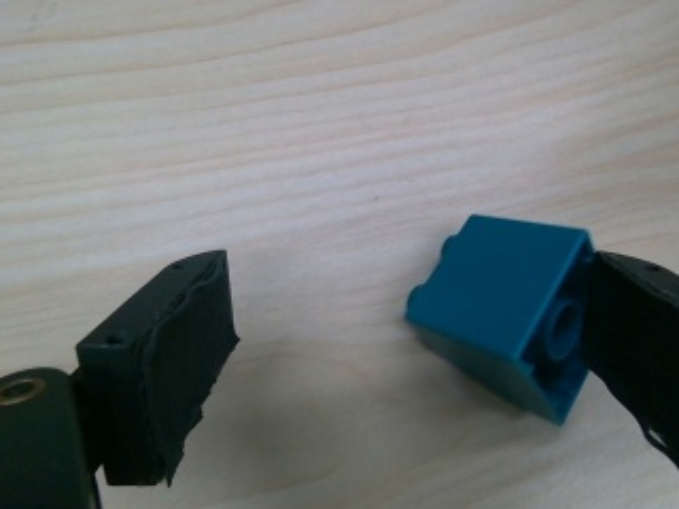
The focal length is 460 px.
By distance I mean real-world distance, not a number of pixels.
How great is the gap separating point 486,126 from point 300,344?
83mm

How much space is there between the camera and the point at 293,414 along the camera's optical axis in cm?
11.1

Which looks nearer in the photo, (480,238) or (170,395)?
(170,395)

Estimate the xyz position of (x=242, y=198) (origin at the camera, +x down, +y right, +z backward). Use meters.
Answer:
(-0.016, -0.026, -0.129)

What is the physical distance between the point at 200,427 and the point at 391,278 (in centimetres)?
5.9

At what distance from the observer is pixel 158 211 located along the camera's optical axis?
129 mm

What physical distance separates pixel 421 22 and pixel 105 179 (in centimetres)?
10.8

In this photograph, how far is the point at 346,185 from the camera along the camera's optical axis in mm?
129

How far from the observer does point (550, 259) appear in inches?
3.21

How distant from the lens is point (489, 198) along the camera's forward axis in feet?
0.416

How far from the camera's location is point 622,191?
0.126m

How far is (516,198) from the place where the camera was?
4.98 inches

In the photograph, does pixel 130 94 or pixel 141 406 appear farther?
pixel 130 94

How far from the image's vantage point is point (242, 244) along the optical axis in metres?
0.125

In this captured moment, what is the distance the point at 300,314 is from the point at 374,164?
0.156 ft

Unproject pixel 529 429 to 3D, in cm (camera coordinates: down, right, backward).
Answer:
(4.2, 4.5, -10.7)

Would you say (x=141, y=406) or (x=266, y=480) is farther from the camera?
(x=266, y=480)

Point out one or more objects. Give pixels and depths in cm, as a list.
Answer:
- blue toy brick [501,308]: 9.3 cm
